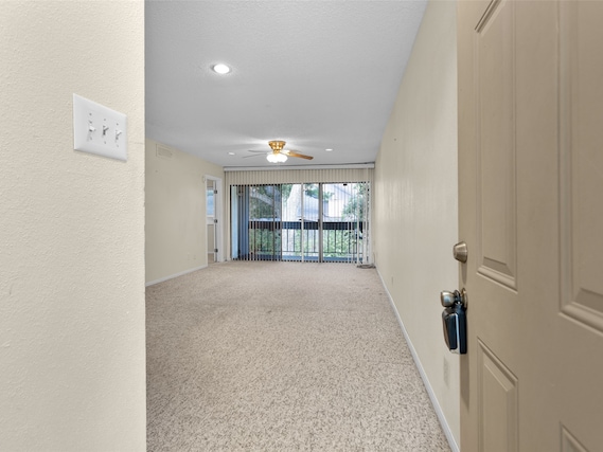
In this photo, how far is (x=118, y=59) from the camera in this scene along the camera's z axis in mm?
780

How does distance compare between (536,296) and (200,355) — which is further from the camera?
(200,355)

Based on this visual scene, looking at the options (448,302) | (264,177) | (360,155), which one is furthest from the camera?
(264,177)

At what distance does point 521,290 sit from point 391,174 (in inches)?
125

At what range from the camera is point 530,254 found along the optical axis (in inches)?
19.4

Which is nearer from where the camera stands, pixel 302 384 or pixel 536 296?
pixel 536 296

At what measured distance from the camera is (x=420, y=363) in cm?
201

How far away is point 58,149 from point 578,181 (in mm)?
937

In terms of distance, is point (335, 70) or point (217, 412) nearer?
point (217, 412)

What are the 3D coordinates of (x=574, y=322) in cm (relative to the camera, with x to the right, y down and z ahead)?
(36, 13, 39)

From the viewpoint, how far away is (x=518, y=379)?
1.71 ft

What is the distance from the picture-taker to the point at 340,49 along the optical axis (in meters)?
2.21

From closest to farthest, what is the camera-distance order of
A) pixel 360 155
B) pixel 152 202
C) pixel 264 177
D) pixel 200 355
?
pixel 200 355 → pixel 152 202 → pixel 360 155 → pixel 264 177

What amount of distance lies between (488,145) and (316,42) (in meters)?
1.90

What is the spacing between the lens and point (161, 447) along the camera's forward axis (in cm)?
138

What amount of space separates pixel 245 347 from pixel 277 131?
10.1ft

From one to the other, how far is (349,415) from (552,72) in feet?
5.66

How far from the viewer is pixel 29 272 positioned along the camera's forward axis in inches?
22.9

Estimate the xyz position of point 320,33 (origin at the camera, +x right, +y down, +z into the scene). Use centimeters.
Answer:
(13, -133, 201)

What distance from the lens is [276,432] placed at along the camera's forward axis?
4.85 ft

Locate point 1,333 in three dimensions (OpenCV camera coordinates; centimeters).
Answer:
(-56, 20, 54)

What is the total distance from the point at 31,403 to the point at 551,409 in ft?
3.07

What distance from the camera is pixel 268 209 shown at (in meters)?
7.61
